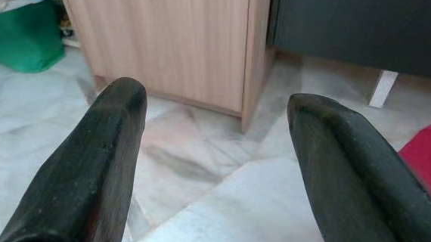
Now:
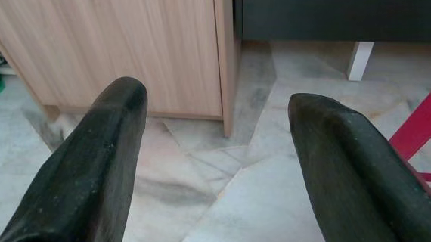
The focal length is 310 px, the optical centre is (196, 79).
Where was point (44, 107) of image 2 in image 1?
[94, 76]
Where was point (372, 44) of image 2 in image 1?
[396, 74]
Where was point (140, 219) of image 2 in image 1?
[155, 182]
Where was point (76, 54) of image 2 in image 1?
[130, 37]
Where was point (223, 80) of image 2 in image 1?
[247, 80]
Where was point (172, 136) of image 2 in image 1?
[195, 122]
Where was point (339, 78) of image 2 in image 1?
[361, 102]
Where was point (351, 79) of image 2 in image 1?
[371, 104]
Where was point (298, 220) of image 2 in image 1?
[289, 213]
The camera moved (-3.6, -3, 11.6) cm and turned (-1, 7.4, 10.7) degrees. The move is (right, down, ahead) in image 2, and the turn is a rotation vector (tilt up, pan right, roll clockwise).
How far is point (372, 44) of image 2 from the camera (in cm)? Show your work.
Same point in image 1: (396, 74)
Lens distortion: small
Without the rotation = (396, 74) rotated by (1, -7.4, -10.7) degrees = (339, 38)
Shift in x = 339 - 372 = -33 px
Pixels from centre = 339 - 196 = 143 px
Depth = (focal length * move right - pixels from centre * move ahead) / shift = (310 * (-3.6) - 143 * 11.6) / (-33) = (-1116 - 1658.8) / (-33) = -2774.8 / (-33) = 84.1 cm
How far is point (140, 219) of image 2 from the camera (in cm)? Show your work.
Same point in image 1: (155, 182)
Lens distortion: small
Without the rotation = (155, 182) rotated by (1, -7.4, -10.7) degrees = (134, 188)
Shift in y = 188 - 219 = -31 px
Pixels from centre = 188 - 79 = 109 px
Depth = (focal length * move down - pixels from centre * move ahead) / shift = (310 * (-3) - 109 * 11.6) / (-31) = (-930 - 1264.4) / (-31) = -2194.4 / (-31) = 70.8 cm
